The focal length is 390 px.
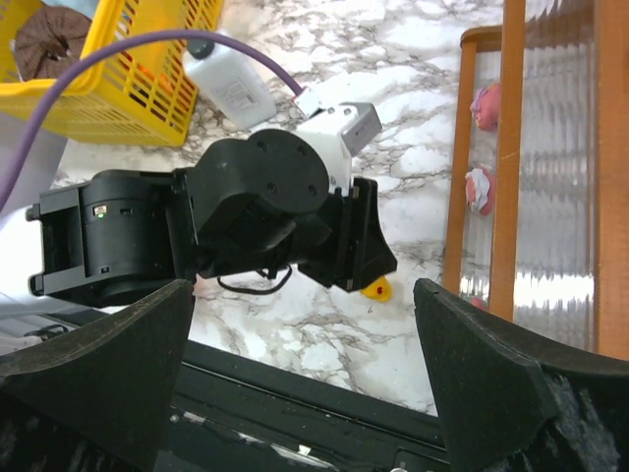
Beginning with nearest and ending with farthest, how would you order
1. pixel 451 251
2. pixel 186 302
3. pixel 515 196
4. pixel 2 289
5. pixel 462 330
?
1. pixel 462 330
2. pixel 186 302
3. pixel 2 289
4. pixel 515 196
5. pixel 451 251

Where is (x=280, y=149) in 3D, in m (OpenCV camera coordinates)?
(-0.021, -0.051, 0.223)

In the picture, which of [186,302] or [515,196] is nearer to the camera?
[186,302]

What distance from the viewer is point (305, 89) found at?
1.036 feet

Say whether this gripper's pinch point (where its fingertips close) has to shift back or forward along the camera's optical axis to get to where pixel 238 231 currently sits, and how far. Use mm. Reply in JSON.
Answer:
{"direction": "forward", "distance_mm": 82}

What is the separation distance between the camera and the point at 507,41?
39.2cm

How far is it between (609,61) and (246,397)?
54.3 centimetres

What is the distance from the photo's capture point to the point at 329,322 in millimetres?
541

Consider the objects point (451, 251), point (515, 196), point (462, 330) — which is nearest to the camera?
point (462, 330)

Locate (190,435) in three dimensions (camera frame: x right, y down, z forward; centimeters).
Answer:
(-18.6, 28.8, 56.0)

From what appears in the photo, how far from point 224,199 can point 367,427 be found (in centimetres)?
41.3

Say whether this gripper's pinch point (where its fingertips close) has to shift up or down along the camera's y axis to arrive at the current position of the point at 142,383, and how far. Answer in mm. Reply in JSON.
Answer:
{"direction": "down", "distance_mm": 21}

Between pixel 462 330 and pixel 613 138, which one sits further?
pixel 613 138

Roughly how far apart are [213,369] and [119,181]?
418 millimetres

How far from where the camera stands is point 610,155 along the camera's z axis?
0.22m

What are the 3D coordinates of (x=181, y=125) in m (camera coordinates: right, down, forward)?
(-0.238, -0.197, 0.672)

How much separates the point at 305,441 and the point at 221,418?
0.13m

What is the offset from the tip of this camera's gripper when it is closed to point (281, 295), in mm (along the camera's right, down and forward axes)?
(-47, 65, 424)

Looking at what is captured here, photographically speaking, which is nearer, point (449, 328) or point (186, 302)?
point (449, 328)

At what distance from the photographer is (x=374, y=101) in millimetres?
602

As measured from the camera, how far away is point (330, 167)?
0.30 meters

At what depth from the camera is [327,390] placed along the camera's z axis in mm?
521

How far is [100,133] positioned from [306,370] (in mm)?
540

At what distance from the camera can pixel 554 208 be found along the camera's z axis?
480 millimetres

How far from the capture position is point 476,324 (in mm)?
95

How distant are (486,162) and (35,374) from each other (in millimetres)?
554

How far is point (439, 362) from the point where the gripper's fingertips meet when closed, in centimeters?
5.7
